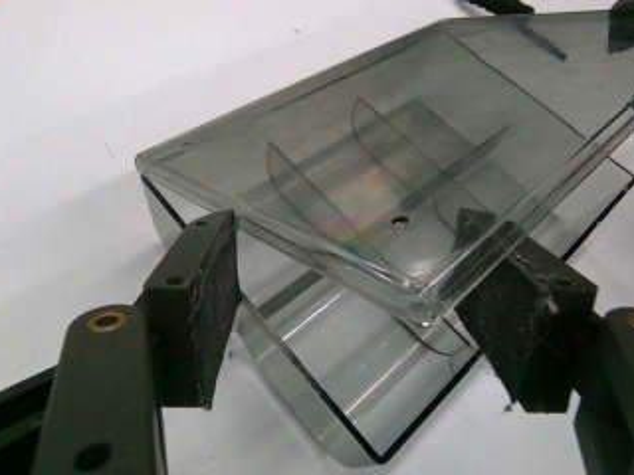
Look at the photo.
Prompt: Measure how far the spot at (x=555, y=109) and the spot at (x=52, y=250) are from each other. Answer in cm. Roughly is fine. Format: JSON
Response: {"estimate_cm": 20}

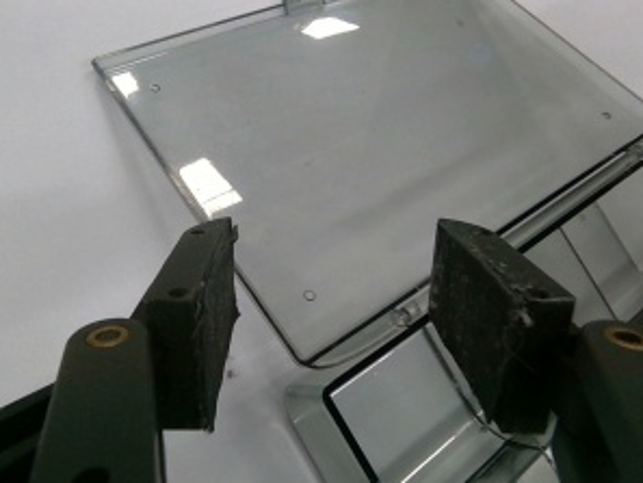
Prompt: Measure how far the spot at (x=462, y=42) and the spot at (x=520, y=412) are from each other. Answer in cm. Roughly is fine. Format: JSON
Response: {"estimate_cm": 20}

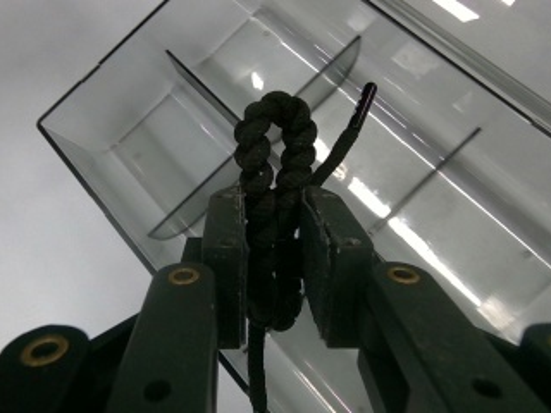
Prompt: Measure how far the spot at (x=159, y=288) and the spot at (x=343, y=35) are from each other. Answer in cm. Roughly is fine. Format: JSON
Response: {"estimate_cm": 15}

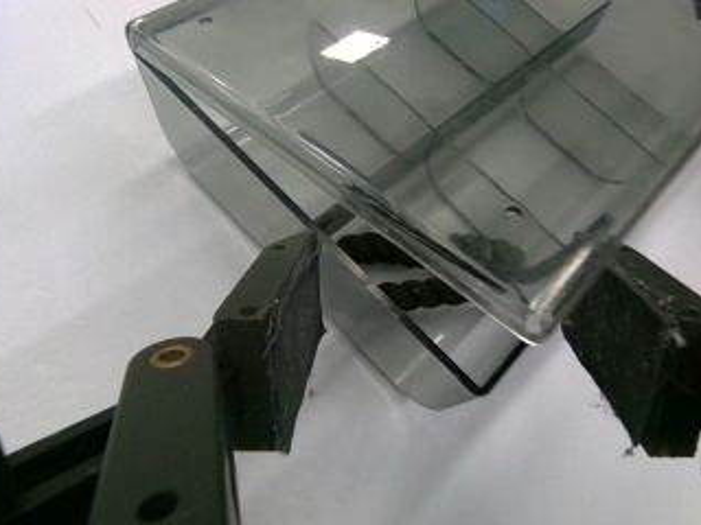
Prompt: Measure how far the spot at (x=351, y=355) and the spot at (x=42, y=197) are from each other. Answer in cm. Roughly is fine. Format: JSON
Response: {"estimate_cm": 11}

